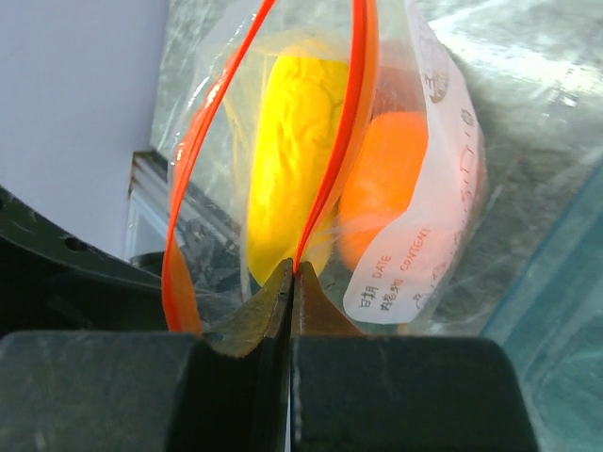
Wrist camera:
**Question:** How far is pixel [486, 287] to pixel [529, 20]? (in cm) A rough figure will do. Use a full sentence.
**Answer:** A string stretched from pixel [486, 287] to pixel [529, 20] would measure 19 centimeters.

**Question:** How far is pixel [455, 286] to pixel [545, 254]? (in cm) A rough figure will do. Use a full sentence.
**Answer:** A string stretched from pixel [455, 286] to pixel [545, 254] would measure 7 centimeters.

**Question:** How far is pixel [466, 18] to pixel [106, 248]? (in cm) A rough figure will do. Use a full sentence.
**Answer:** A string stretched from pixel [466, 18] to pixel [106, 248] would measure 69 centimeters.

